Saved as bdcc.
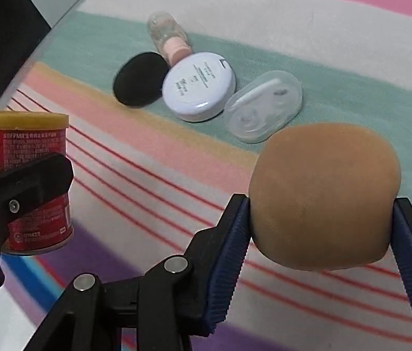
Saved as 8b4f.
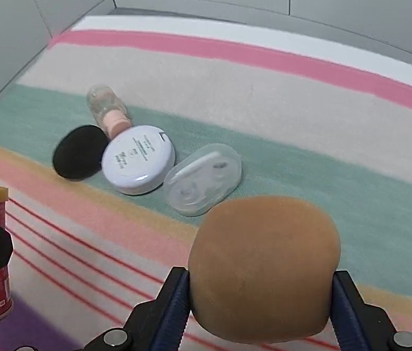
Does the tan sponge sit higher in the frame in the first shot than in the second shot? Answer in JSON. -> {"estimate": "yes"}
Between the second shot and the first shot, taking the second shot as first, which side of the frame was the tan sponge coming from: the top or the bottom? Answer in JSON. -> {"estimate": "the bottom"}
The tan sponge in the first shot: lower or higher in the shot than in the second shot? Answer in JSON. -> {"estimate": "higher"}
